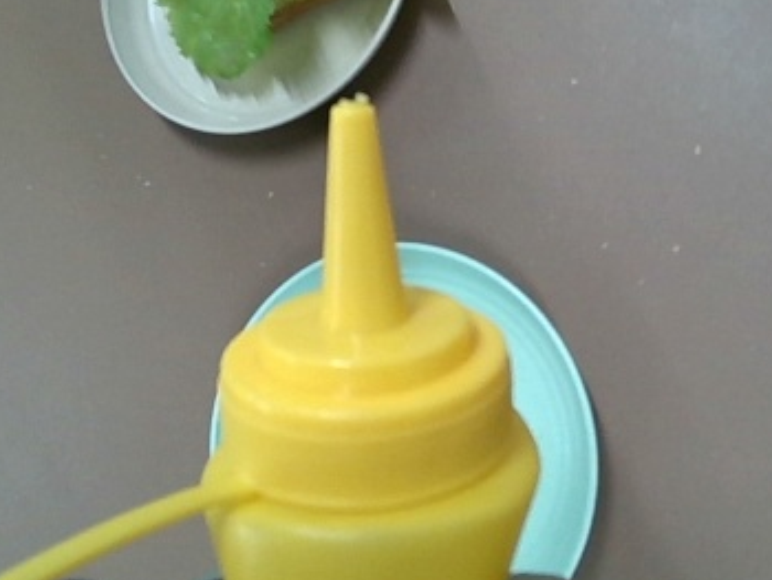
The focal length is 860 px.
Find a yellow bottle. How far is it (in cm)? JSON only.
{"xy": [373, 457], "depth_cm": 9.4}
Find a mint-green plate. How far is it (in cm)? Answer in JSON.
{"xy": [550, 395], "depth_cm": 39.0}
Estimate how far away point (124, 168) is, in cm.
50.7
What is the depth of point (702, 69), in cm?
39.5
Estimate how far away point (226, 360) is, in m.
0.10
